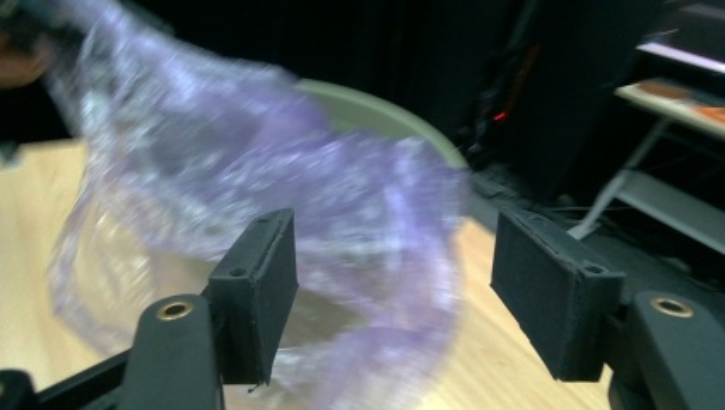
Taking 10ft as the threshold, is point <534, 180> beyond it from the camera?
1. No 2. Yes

1

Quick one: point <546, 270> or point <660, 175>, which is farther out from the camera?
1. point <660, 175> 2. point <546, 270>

1

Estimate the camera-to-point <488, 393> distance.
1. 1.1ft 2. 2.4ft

1

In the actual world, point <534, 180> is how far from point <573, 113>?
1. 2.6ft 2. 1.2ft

2

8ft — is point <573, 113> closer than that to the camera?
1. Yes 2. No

1

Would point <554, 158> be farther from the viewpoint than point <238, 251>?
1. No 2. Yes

2

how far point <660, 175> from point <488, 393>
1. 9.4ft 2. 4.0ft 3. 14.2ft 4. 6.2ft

4

